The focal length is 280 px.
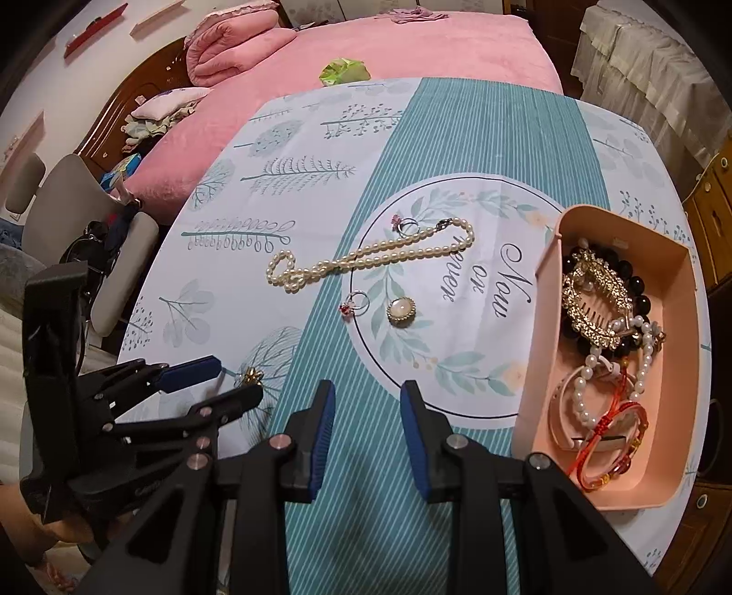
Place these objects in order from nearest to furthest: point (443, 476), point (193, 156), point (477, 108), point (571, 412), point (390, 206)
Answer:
point (443, 476) < point (571, 412) < point (390, 206) < point (477, 108) < point (193, 156)

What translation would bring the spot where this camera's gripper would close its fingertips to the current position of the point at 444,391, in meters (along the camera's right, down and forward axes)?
(0.047, 0.011, 0.036)

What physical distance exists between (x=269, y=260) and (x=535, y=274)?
219 millimetres

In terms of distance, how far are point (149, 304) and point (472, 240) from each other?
0.37 metres

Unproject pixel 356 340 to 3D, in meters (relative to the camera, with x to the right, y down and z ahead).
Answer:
(-0.007, 0.017, 0.191)

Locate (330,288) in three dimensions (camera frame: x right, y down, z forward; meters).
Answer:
(-0.028, -0.020, 0.211)

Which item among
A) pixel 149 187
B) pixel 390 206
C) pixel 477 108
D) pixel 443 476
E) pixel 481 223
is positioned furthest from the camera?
pixel 149 187

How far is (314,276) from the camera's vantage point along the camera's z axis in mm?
218

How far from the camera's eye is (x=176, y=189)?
0.70 m

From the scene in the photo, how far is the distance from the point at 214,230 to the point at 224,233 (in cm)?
2.3

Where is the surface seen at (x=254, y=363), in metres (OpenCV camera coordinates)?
(-0.089, 0.038, 0.207)

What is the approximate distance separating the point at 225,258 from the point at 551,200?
0.31 metres

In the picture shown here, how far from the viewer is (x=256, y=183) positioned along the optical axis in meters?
0.29

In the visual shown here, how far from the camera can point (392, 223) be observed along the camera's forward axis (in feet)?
0.69

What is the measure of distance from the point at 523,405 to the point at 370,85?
449mm

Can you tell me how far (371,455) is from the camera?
16.3 cm

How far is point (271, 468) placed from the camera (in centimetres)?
6.6

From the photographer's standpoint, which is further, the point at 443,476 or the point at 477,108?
the point at 477,108

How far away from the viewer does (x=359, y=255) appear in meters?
0.21

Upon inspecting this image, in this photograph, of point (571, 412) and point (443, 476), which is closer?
point (443, 476)

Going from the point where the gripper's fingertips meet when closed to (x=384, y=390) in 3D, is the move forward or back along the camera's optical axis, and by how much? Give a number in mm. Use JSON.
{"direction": "forward", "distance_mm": 46}

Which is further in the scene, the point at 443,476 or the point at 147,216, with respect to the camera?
the point at 147,216

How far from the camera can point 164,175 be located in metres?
0.72

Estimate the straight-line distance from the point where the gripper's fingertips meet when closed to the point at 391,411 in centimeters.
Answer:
4.9

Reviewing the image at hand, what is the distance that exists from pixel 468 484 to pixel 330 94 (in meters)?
0.49

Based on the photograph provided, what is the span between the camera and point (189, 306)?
0.823ft

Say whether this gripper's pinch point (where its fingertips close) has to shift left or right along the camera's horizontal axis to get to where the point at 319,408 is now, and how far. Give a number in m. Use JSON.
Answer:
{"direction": "left", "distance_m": 0.019}
